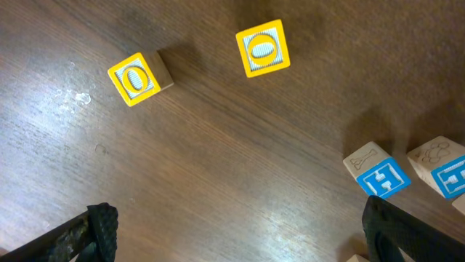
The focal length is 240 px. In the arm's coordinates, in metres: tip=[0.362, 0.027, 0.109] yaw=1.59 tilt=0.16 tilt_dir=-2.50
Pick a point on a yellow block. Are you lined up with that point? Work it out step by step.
Yellow block: at (262, 39)
Going straight down, the gripper lands at: (244, 127)
Gap right in the picture ≈ 0.011 m
Gap up in the picture ≈ 0.071 m
Picture right, in the arm's axes = (cos(yaw), sin(yaw)) = (cos(1.59), sin(1.59)) = (-0.019, 1.000)
Picture up, in the arm's axes = (-sin(yaw), cos(yaw)) = (-1.000, -0.019)
Move = gap right × picture right + gap up × picture up = 0.011 × (-0.019, 1.000) + 0.071 × (-1.000, -0.019) = (-0.071, 0.010) m
New position = tip + move = (0.362, 0.027) + (-0.071, 0.010) = (0.291, 0.037) m
Distance to move = √((-0.071)² + 0.010²) = 0.072 m
Lined up (within 0.02 m)? 0.072 ≥ 0.02, so no
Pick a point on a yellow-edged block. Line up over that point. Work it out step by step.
Yellow-edged block: at (139, 76)
Going straight down, the gripper lands at: (244, 127)
Gap right in the picture ≈ -0.074 m
Gap up in the picture ≈ 0.045 m
Picture right, in the arm's axes = (cos(yaw), sin(yaw)) = (cos(1.59), sin(1.59)) = (-0.019, 1.000)
Picture up, in the arm's axes = (-sin(yaw), cos(yaw)) = (-1.000, -0.019)
Move = gap right × picture right + gap up × picture up = -0.074 × (-0.019, 1.000) + 0.045 × (-1.000, -0.019) = (-0.044, -0.075) m
New position = tip + move = (0.362, 0.027) + (-0.044, -0.075) = (0.318, -0.048) m
Distance to move = √((-0.044)² + (-0.075)²) = 0.087 m
Already lined up (within 0.02 m)? 0.087 ≥ 0.02, so no
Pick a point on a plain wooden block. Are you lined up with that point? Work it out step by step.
Plain wooden block: at (439, 151)
Going straight down, the gripper lands at: (244, 127)
Gap right in the picture ≈ 0.152 m
Gap up in the picture ≈ -0.008 m
Picture right, in the arm's axes = (cos(yaw), sin(yaw)) = (cos(1.59), sin(1.59)) = (-0.019, 1.000)
Picture up, in the arm's axes = (-sin(yaw), cos(yaw)) = (-1.000, -0.019)
Move = gap right × picture right + gap up × picture up = 0.152 × (-0.019, 1.000) + (-0.008) × (-1.000, -0.019) = (0.005, 0.152) m
New position = tip + move = (0.362, 0.027) + (0.005, 0.152) = (0.367, 0.179) m
Distance to move = √(0.005² + 0.152²) = 0.152 m
Lined up (within 0.02 m)? 0.152 ≥ 0.02, so no
